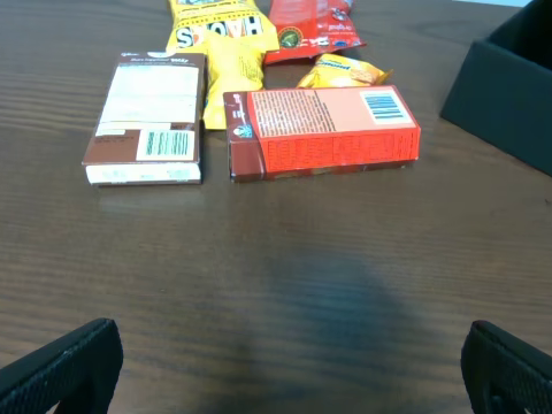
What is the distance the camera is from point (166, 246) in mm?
245

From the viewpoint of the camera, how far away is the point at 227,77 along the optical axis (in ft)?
1.02

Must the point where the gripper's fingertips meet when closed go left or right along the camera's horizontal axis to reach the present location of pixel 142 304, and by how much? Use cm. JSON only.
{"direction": "left", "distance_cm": 8.1}

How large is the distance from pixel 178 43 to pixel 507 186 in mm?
323

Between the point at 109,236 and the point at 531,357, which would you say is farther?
the point at 109,236

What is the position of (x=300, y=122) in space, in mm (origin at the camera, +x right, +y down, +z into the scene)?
(18, -60, 263)

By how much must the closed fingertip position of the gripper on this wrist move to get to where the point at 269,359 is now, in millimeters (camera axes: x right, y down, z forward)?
(-6, 49, 108)

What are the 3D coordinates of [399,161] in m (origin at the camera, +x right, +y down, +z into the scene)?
(0.095, -0.035, 0.284)

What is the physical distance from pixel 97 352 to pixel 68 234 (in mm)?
187

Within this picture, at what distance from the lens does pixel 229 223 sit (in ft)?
0.85

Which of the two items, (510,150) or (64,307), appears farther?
(510,150)

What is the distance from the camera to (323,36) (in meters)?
0.38

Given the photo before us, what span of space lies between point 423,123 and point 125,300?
286 millimetres

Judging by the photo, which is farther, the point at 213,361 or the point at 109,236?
the point at 109,236

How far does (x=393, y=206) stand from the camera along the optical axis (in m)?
0.28

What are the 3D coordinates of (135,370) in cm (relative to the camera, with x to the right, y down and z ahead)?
(-7.4, 8.6, 19.7)

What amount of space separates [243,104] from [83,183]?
0.13 meters

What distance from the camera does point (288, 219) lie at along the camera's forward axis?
0.26 m

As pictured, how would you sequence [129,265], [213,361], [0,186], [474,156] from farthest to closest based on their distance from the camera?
[474,156] > [0,186] > [129,265] > [213,361]

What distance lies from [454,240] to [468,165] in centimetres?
8.5

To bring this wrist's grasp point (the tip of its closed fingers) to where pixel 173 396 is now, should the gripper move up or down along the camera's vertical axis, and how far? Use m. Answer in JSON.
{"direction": "down", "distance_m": 0.062}

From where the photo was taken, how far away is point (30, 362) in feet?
0.23

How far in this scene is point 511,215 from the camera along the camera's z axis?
0.28m

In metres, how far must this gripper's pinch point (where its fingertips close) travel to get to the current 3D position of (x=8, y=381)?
0.06

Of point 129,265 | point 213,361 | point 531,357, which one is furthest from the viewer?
point 129,265

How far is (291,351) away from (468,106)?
25.7 centimetres

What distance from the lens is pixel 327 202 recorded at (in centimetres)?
27.5
